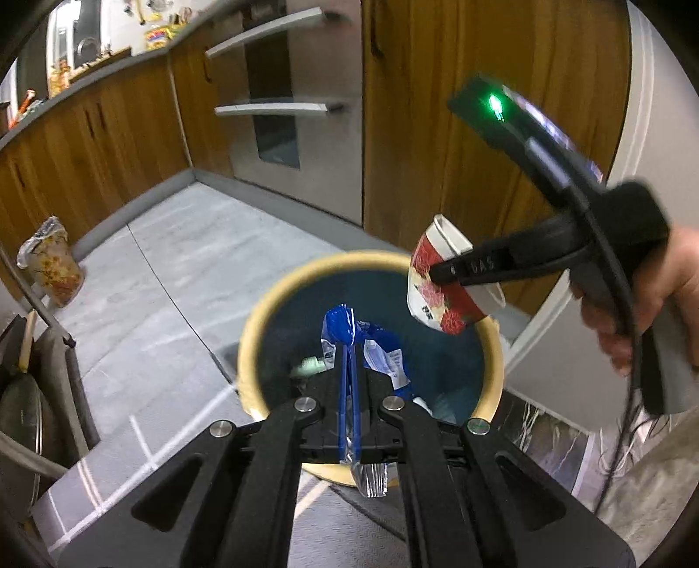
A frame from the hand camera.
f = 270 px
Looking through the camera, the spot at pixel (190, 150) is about 1.04 meters away.
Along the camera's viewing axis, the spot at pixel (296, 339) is 0.32 meters out.
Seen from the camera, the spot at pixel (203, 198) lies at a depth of 1.06 meters.
